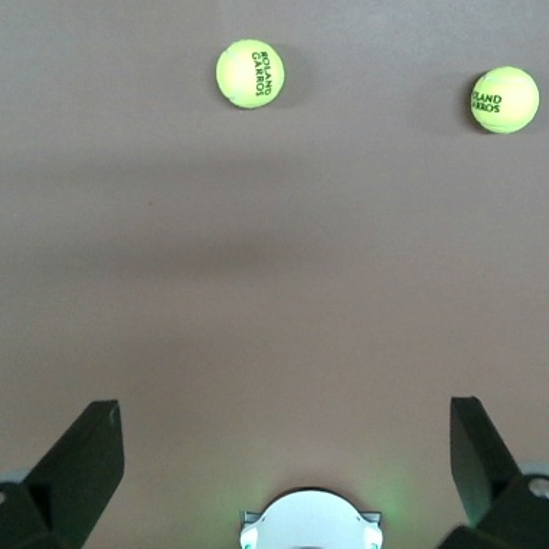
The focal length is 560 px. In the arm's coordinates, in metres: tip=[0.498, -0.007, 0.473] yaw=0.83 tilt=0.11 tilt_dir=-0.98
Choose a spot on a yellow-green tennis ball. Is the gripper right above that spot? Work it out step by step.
Yellow-green tennis ball: pixel (251, 69)
Spot straight below the gripper: (320, 164)
Gap right in the picture ≈ -0.065 m
Gap up in the picture ≈ 0.103 m
Picture right, in the arm's axes = (cos(yaw), sin(yaw)) = (cos(0.83), sin(0.83)) = (0.675, 0.738)
Picture up, in the arm's axes = (-sin(yaw), cos(yaw)) = (-0.738, 0.675)
Move = gap right × picture right + gap up × picture up = -0.065 × (0.675, 0.738) + 0.103 × (-0.738, 0.675) = (-0.120, 0.022) m
Goal = tip + move = (0.498, -0.007) + (-0.120, 0.022) = (0.378, 0.015) m
Distance to move = √((-0.120)² + 0.022²) = 0.122 m
Lined up (within 0.02 m)? 0.122 ≥ 0.02, so no
